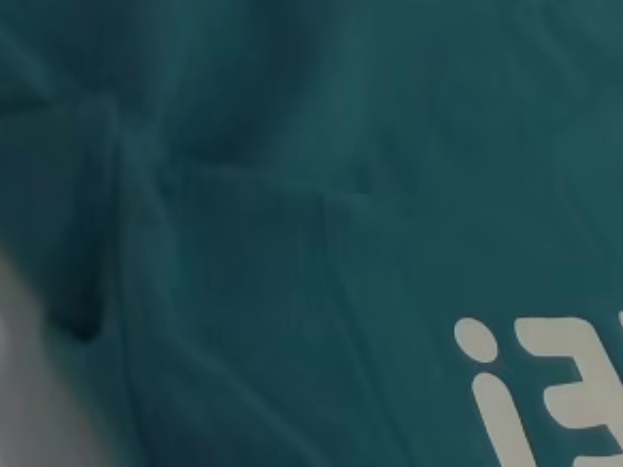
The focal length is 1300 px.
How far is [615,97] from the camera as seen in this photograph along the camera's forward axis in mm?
432

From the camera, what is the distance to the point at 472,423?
305 millimetres

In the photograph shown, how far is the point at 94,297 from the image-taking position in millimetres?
269

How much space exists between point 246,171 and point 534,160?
0.11 m

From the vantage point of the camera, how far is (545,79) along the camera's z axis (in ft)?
1.37

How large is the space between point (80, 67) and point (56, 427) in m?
0.10

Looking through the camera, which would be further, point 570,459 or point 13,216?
point 570,459

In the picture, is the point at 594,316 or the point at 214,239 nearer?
the point at 214,239

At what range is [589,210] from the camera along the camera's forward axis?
1.264 feet

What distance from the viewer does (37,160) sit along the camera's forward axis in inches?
11.20

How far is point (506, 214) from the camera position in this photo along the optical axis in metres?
0.36

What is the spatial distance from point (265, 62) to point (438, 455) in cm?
12.0

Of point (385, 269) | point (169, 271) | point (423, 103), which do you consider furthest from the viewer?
point (423, 103)

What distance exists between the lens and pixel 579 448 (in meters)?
0.32

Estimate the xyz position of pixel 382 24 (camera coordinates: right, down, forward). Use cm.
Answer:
(2.1, -6.2, 39.1)

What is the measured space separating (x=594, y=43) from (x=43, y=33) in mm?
207

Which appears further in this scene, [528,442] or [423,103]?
[423,103]

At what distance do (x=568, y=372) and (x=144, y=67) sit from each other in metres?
0.13

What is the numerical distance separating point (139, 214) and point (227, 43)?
80mm

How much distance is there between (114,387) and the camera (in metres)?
0.25

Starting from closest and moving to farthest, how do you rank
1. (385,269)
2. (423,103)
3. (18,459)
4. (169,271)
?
(18,459), (169,271), (385,269), (423,103)

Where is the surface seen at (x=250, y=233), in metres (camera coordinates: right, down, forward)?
(-0.014, 0.000, 0.307)

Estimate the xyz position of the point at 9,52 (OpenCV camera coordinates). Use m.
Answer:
(-0.069, -0.041, 0.303)
